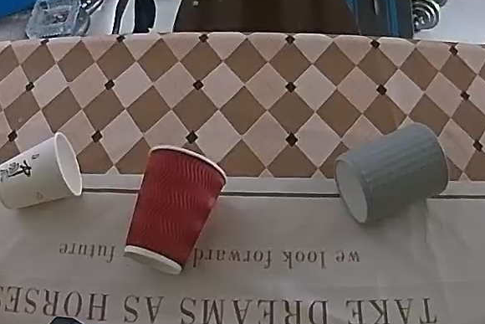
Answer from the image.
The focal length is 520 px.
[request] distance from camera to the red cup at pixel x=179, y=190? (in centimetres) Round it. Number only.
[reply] 50
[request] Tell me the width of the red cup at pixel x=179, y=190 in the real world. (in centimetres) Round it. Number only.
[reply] 7
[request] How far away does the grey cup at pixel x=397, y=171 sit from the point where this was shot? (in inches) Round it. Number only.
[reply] 21
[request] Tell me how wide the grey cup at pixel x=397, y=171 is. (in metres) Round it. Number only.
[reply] 0.08
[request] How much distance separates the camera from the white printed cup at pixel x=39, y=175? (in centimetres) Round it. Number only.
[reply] 51
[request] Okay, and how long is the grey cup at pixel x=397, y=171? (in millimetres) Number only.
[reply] 119
